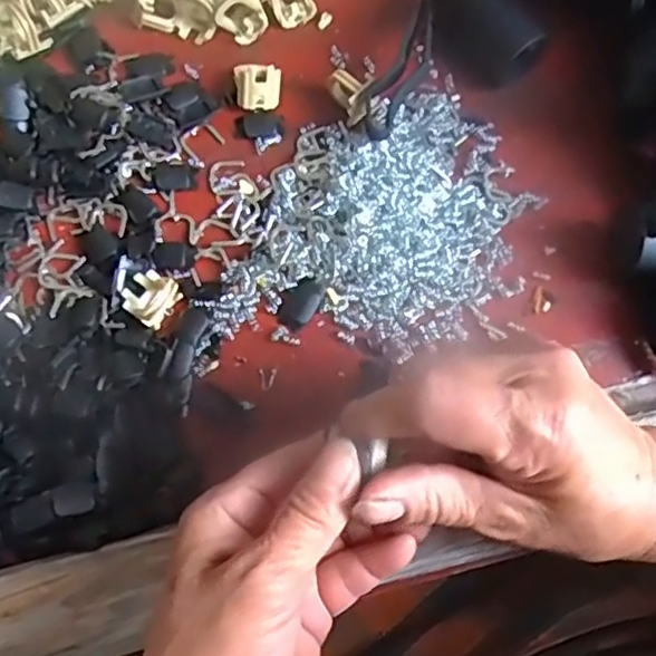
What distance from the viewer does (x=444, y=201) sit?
1.079ft

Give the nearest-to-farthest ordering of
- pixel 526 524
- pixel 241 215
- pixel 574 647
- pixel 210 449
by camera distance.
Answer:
pixel 526 524 → pixel 574 647 → pixel 210 449 → pixel 241 215

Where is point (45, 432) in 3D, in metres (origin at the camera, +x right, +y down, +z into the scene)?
(-0.119, 0.044, 0.290)

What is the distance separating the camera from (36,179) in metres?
0.33

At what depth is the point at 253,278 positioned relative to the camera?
32.2 cm

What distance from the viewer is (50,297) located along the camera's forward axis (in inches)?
12.59

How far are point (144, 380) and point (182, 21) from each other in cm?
19.4

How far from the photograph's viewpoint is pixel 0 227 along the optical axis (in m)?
0.32

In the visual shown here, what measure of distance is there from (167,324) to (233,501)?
112 millimetres

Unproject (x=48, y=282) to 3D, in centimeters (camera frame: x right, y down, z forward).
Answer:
(-13.0, -2.1, 32.1)

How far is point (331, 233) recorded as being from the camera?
322 mm

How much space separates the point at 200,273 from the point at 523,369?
167 mm

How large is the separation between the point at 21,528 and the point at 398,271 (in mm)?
193

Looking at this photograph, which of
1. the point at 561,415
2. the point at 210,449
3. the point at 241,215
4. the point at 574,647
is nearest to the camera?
the point at 561,415

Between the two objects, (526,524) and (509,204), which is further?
(509,204)

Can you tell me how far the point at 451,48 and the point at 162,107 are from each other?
0.489ft

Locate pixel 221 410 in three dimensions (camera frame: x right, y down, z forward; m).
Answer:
(-0.047, 0.036, 0.305)

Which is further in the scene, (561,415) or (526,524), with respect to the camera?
(526,524)

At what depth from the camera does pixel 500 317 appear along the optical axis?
31.7 centimetres

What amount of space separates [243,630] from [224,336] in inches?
5.80

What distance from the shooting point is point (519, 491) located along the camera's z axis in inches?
8.52

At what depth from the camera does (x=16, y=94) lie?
1.137 feet

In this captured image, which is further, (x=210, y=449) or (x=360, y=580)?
(x=210, y=449)
